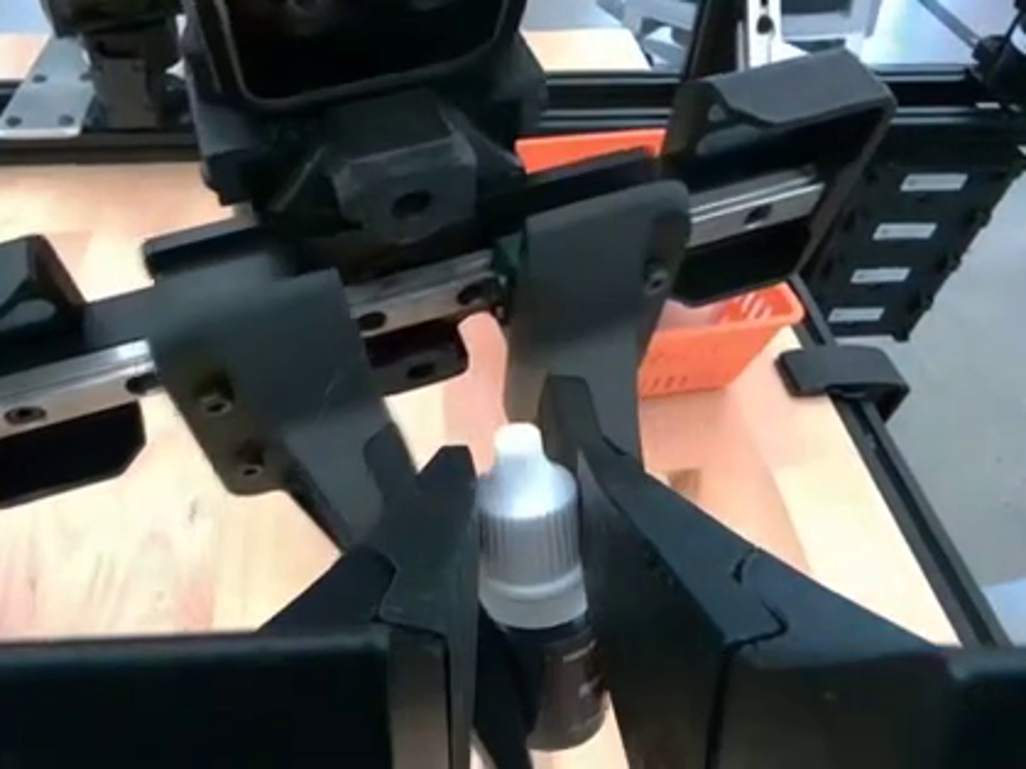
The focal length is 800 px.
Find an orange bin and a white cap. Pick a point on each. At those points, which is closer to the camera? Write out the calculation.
Orange bin: pixel (701, 353), depth ≈ 34.8 cm
White cap: pixel (527, 495), depth ≈ 9.9 cm
Comparison: 9.9 < 34.8
Closer: white cap
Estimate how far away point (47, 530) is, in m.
0.317
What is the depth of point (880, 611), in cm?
30.5
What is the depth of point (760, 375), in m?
0.390
